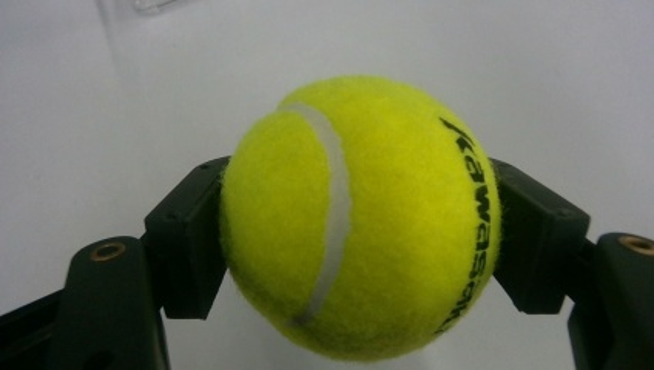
Q1. What's the grasp width for the tennis ball?
A1. 2.5 in

